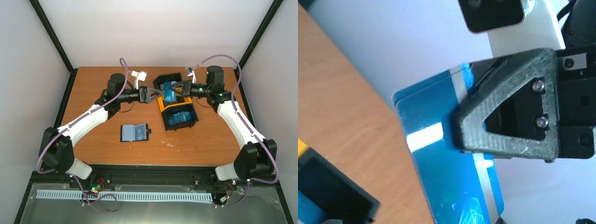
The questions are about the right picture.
Which is further into the scene, the card at pixel column 448, row 177 or pixel column 337, row 165? Tell me briefly.

Farther: pixel column 337, row 165

In this picture, how far from the camera is pixel column 305, row 178? Answer in a sentence.

The camera is 36.2 centimetres from pixel column 305, row 178.

Work out which of pixel column 363, row 50 and pixel column 429, row 115 is closer to the camera. Tell me briefly.

Pixel column 429, row 115, I think.

Compute the norm of the vector from pixel column 515, row 173 to the card at pixel column 448, row 177. Tell me briefly.

Roughly 63.2 centimetres.

How far back from the lens is pixel column 515, row 173? Tell me briefly.

Approximately 71.0 centimetres.

What's the camera depth reading for pixel column 528, row 176? Answer in a sentence.

The depth is 70.3 centimetres.

For this image, is pixel column 383, row 85 less than 100 centimetres away from the camera? True or false?

True

